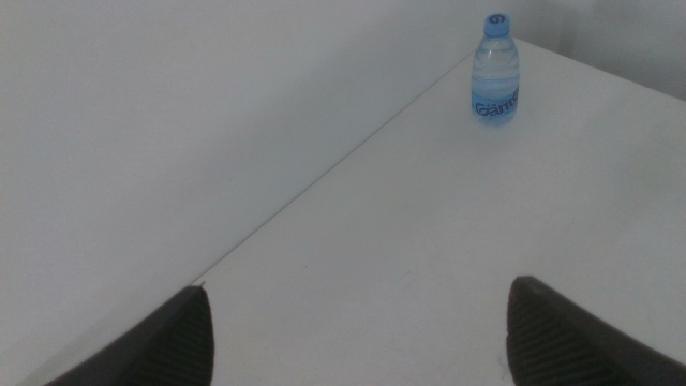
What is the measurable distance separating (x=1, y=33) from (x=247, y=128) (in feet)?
0.892

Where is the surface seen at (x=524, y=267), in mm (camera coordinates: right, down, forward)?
(218, 89, 585)

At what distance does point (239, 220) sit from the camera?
0.684 m

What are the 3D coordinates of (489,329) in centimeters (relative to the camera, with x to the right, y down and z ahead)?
(16.6, 15.5, 55.2)

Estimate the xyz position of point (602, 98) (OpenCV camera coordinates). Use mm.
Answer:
(377, -138, 707)

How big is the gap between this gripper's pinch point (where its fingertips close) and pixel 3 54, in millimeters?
414

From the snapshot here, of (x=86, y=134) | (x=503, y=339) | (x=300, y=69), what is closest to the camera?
(x=86, y=134)

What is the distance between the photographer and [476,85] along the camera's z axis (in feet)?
2.191

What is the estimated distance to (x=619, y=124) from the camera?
0.669 m

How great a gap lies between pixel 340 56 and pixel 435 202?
0.784 ft

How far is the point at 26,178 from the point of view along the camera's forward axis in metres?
0.456

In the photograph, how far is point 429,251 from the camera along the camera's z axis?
2.087 feet

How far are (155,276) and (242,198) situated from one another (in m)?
0.149

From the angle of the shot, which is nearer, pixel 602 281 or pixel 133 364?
pixel 133 364

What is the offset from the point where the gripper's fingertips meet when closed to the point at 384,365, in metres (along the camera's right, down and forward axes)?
(0.044, 0.167, 0.440)

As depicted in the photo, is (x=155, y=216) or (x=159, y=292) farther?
(x=159, y=292)

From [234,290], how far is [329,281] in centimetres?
13.7

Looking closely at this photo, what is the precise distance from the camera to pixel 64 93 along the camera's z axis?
0.440 m

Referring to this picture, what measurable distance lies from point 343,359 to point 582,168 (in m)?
0.395

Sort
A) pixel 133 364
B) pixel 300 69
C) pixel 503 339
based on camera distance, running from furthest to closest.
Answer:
pixel 300 69 → pixel 503 339 → pixel 133 364

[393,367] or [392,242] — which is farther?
[392,242]

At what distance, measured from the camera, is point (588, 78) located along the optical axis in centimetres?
73.9

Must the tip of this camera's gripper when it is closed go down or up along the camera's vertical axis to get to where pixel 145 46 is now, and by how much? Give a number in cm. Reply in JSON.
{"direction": "up", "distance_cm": 17.1}

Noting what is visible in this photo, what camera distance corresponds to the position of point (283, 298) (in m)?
0.649

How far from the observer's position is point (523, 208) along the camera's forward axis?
2.079 feet

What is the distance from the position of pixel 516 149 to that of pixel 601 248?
0.186 m

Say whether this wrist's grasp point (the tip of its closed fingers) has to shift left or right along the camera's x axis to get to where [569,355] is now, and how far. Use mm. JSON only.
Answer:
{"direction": "right", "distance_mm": 38}
